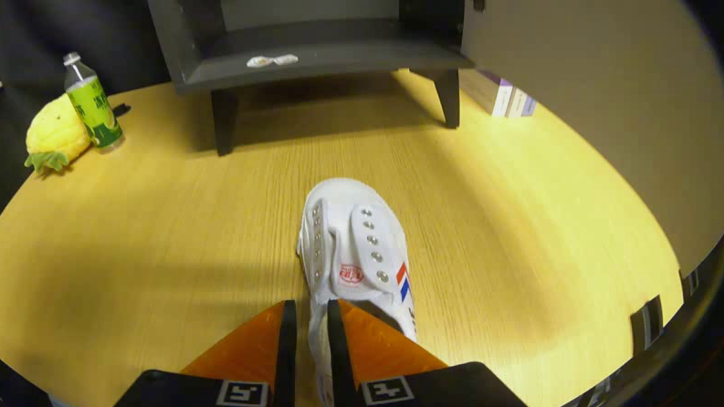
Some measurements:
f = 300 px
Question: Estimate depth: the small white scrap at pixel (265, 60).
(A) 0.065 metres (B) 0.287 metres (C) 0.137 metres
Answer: B

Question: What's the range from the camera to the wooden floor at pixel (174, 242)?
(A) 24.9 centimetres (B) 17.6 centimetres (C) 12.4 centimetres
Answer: A

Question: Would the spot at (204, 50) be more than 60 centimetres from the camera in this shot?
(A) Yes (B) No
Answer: B

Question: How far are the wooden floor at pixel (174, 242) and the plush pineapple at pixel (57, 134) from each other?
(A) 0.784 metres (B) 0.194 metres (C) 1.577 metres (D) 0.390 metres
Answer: D

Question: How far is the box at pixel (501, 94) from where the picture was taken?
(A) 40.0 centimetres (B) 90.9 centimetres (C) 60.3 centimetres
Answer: A

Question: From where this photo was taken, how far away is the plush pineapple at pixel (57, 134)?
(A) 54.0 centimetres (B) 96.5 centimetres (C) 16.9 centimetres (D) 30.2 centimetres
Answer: D

